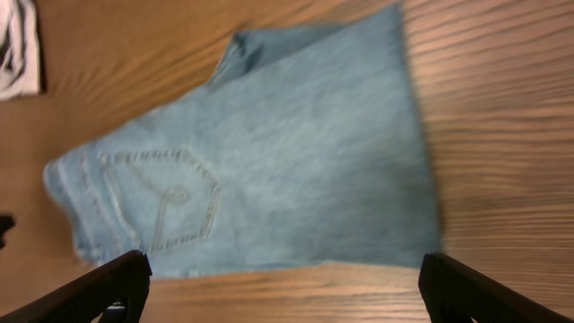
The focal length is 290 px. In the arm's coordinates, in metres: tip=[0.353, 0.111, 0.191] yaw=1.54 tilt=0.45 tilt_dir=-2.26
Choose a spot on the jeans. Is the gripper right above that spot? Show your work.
Jeans: at (265, 176)
Where the gripper would land: (355, 173)
Offset right in the image ≈ -0.085 m
Offset up in the image ≈ -0.010 m
Image right, in the arm's axes = (cos(yaw), sin(yaw)) = (cos(1.54), sin(1.54)) = (0.031, 1.000)
Image up, in the arm's axes = (-sin(yaw), cos(yaw)) = (-1.000, 0.031)
Move = offset right × image right + offset up × image up = -0.085 × (0.031, 1.000) + (-0.010) × (-1.000, 0.031) = (0.007, -0.085) m
Goal = tip + move = (0.353, 0.111) + (0.007, -0.085) = (0.360, 0.026) m
Length of the move = √(0.007² + (-0.085)²) = 0.085 m
Lined up (within 0.02 m)? 0.085 ≥ 0.02, so no
